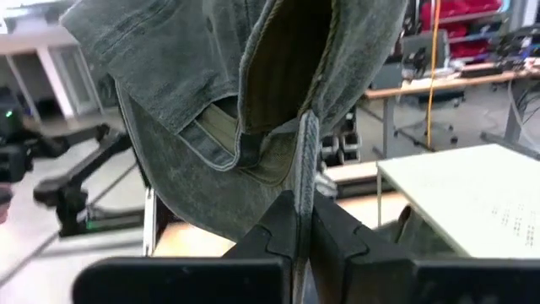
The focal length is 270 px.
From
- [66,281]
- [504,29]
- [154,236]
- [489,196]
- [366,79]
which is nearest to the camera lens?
[366,79]

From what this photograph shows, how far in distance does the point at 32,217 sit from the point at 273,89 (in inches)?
147.75

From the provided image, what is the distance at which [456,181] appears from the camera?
1.366ft

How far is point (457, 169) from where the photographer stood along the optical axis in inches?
17.72

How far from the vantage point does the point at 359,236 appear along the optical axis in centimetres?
6.6

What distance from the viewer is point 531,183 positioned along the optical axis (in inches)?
15.02

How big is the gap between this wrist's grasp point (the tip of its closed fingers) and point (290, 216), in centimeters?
3.1

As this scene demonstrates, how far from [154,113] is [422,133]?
3.68 meters

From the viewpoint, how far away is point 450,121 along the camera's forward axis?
11.362ft

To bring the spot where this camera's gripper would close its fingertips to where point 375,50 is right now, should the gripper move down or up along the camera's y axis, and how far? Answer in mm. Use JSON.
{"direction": "up", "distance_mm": 56}

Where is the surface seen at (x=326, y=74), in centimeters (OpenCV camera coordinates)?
(1.8, -2.6, 8.9)

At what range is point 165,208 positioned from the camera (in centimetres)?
69.9

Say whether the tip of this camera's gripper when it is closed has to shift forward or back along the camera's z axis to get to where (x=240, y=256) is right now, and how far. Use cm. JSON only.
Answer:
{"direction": "back", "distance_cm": 5.2}

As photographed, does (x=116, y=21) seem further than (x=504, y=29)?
No

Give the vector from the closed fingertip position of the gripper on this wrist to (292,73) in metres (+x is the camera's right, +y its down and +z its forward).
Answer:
(-0.001, -0.053, 0.008)

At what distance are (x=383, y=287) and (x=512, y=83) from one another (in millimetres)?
3239

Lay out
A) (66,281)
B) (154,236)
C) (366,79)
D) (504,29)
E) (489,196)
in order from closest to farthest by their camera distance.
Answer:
(366,79), (489,196), (154,236), (66,281), (504,29)

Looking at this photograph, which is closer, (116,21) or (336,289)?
(336,289)

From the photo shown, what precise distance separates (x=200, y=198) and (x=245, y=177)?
3.6 centimetres

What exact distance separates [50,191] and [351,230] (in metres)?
0.81

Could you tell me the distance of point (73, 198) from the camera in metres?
0.69

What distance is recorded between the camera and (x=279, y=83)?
11.9 centimetres

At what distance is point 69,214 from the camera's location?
68.7 cm

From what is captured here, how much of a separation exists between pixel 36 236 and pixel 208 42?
127.22 inches

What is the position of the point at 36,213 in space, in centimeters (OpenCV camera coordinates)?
(-252.5, 64.1, 288.9)

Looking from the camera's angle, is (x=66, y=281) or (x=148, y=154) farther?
(x=66, y=281)

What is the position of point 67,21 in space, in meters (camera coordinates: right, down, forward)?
(-0.101, -0.066, 0.134)
